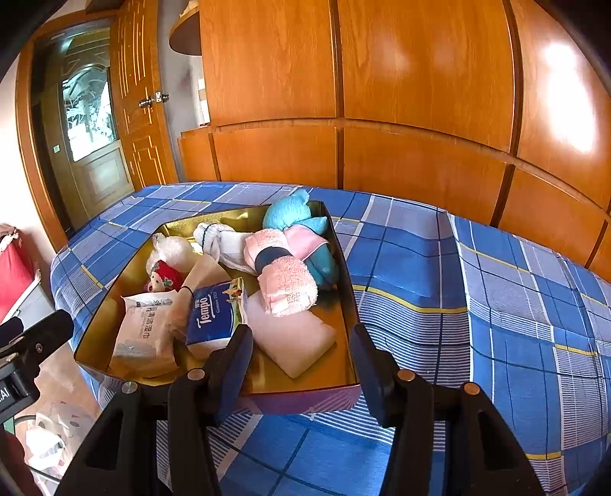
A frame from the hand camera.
The estimated depth of the Tempo tissue pack at pixel <216, 317> from the camera is 0.19 m.
The camera sees the surface at <202, 234> at a depth of 0.30 m.
The distance between the lens and the teal plush at pixel <294, 216> is 0.30 m.
Of the pink towel roll at pixel <283, 275> and the surface at <344, 431>, the more distant from the viewpoint is the pink towel roll at pixel <283, 275>.
The camera sees the surface at <491, 250> at a depth of 0.31 m.
Looking through the camera, the surface at <299, 402> is about 0.14 m away.
The Euclidean distance from the pink towel roll at pixel <283, 275> to the surface at <169, 175> measures 1.23 m.
Between the surface at <160, 159> and the surface at <252, 305>, the lens is nearest to the surface at <252, 305>.
